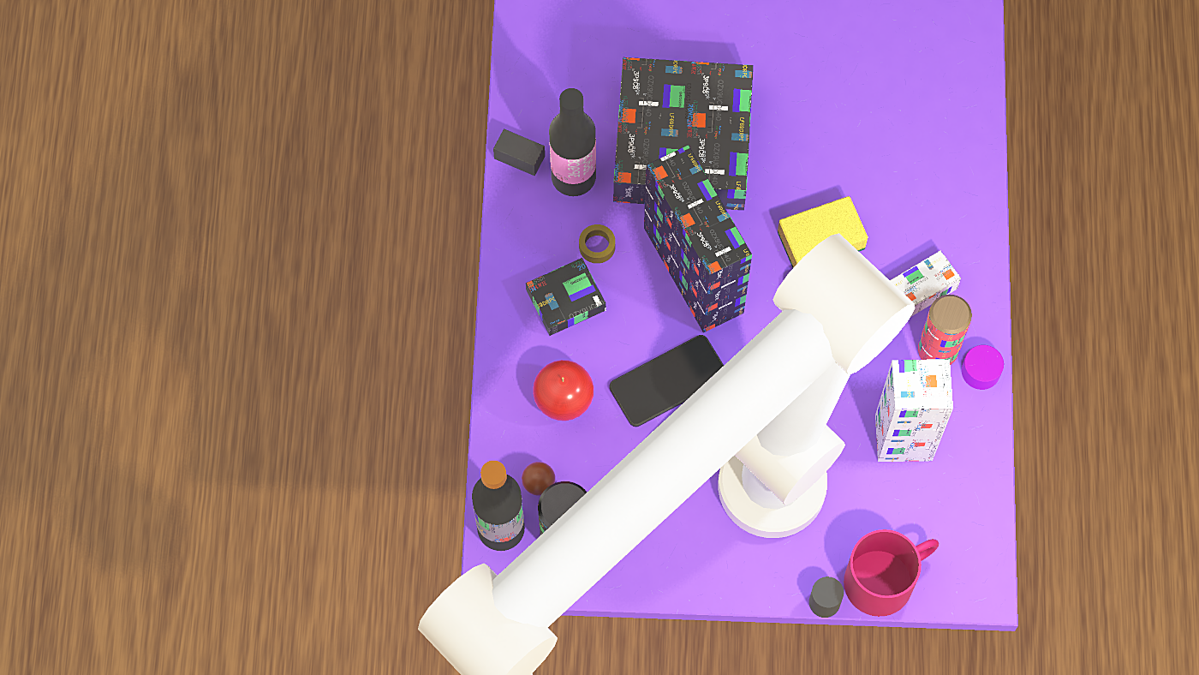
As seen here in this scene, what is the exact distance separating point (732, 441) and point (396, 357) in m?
1.61

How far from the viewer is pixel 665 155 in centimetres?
327.0

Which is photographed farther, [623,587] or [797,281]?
[623,587]

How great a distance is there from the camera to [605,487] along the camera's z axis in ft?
8.85

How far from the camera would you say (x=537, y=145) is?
3.31m

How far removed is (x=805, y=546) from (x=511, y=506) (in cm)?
39.4

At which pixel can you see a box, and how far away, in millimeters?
[682,119], 3289 millimeters

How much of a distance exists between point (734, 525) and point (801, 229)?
0.40m

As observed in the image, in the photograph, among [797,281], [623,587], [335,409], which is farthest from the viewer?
[335,409]

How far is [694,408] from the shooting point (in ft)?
8.82

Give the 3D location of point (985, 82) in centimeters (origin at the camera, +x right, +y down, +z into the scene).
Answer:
(52.1, -34.4, 337.8)

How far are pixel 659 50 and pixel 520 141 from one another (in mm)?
243

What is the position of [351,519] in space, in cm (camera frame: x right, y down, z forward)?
(-40.8, 30.0, 411.7)

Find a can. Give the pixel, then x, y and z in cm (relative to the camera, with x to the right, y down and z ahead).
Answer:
(945, 328), at (43.0, -1.1, 310.9)

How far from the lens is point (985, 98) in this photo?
3.37 m

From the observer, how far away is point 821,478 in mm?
3143

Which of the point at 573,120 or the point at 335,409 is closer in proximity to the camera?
the point at 573,120

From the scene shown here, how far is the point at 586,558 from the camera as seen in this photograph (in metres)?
2.69

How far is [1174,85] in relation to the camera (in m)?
4.39
